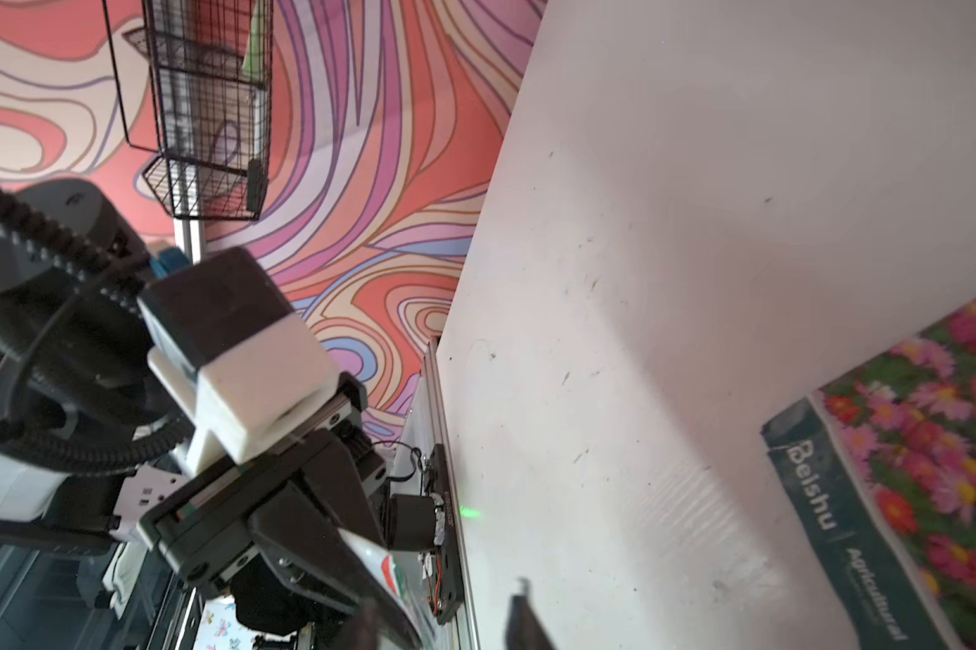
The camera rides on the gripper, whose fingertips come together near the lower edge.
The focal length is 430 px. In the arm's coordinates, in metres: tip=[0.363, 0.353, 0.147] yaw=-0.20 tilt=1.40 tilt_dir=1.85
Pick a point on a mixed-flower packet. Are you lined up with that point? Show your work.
Mixed-flower packet: pixel (923, 459)
Going straight down, the gripper lands at: (849, 645)
Gap right in the image ≈ 0.042 m
Gap up in the image ≈ 0.040 m
Image right, in the arm's axes = (cos(yaw), sin(yaw)) = (cos(-0.20), sin(-0.20)) = (0.980, -0.199)
Image up, in the arm's axes = (-sin(yaw), cos(yaw)) = (0.199, 0.980)
Move = gap right × image right + gap up × image up = 0.042 × (0.980, -0.199) + 0.040 × (0.199, 0.980) = (0.049, 0.031) m
New position = tip + move = (0.363, 0.353) + (0.049, 0.031) = (0.412, 0.384) m
Distance to move = √(0.049² + 0.031²) = 0.058 m
Lined up (within 0.02 m)? 0.058 ≥ 0.02, so no
